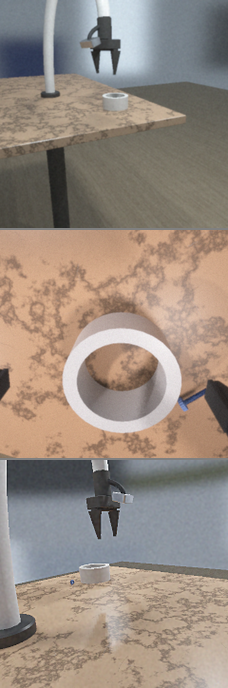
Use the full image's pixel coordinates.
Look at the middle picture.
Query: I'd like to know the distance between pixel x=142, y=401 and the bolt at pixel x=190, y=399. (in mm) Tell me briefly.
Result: Pixel x=142, y=401 and the bolt at pixel x=190, y=399 are 54 mm apart.
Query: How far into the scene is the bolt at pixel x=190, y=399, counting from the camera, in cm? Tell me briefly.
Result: The distance between the lens and the bolt at pixel x=190, y=399 is 26.3 cm.
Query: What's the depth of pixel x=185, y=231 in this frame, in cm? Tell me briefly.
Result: Pixel x=185, y=231 appears at a camera distance of 20.9 cm.
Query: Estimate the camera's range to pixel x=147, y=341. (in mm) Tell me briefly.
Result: The estimated depth of pixel x=147, y=341 from the camera is 198 mm.
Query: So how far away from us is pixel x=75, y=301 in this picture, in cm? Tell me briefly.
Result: Pixel x=75, y=301 appears at a camera distance of 23.6 cm.
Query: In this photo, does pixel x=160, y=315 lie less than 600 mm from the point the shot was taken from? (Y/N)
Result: Y
